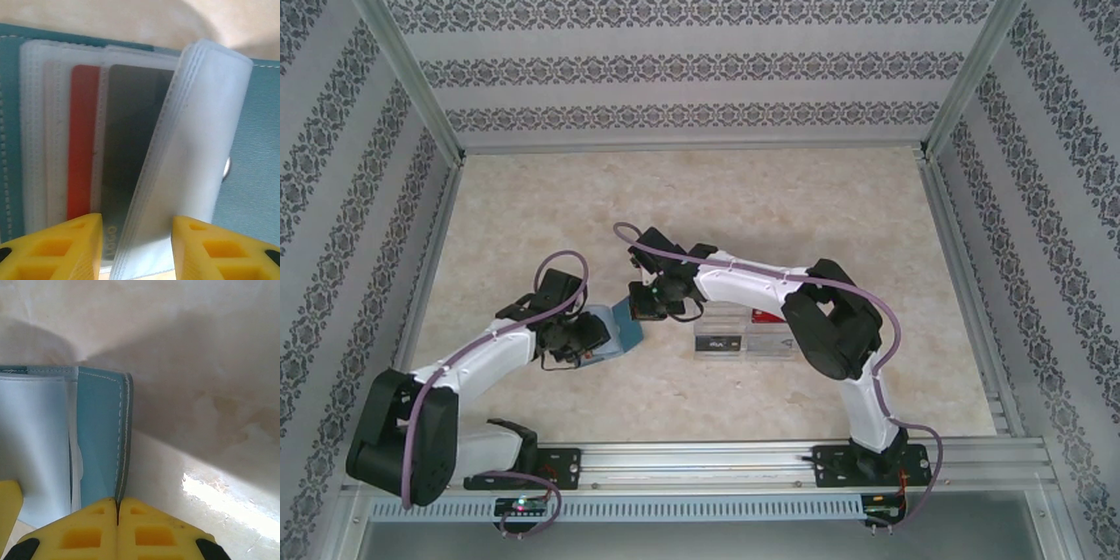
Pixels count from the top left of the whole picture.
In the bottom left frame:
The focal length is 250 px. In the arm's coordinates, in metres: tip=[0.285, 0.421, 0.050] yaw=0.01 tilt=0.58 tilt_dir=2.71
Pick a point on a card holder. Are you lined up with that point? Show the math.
Card holder: pixel (97, 420)
Where the gripper would land: (156, 473)
Offset right in the image ≈ -0.027 m
Offset up in the image ≈ 0.026 m
Image right, in the arm's axes = (cos(yaw), sin(yaw)) = (cos(0.01), sin(0.01)) = (1.000, 0.010)
Image up, in the arm's axes = (-sin(yaw), cos(yaw)) = (-0.010, 1.000)
Move = offset right * image right + offset up * image up = -0.027 * (1.000, 0.010) + 0.026 * (-0.010, 1.000) = (-0.027, 0.026) m
Goal = tip + move = (0.285, 0.421) + (-0.027, 0.026) = (0.258, 0.447) m
Length of the move = sqrt((-0.027)^2 + 0.026^2) = 0.037 m
Lined up (within 0.02 m)? 0.037 >= 0.02, so no
